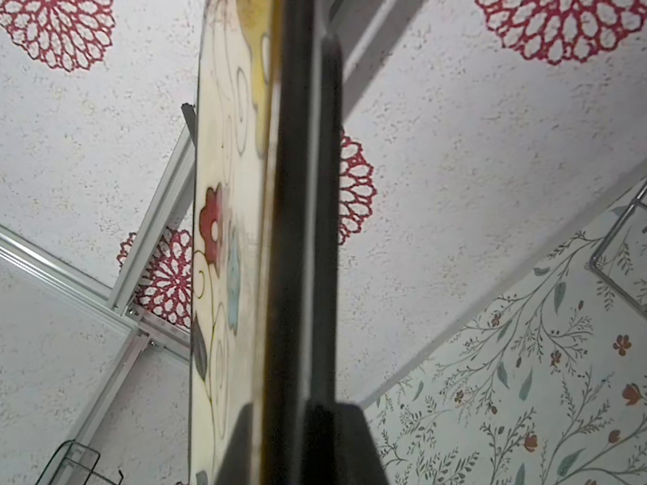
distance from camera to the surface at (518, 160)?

About 560 millimetres from the camera.

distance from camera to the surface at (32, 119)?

About 638 millimetres from the camera.

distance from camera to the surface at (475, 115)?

About 535 millimetres from the camera.

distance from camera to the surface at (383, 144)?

About 577 millimetres from the camera.

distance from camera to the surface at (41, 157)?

About 680 millimetres from the camera.

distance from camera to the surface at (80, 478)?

About 681 millimetres from the camera.

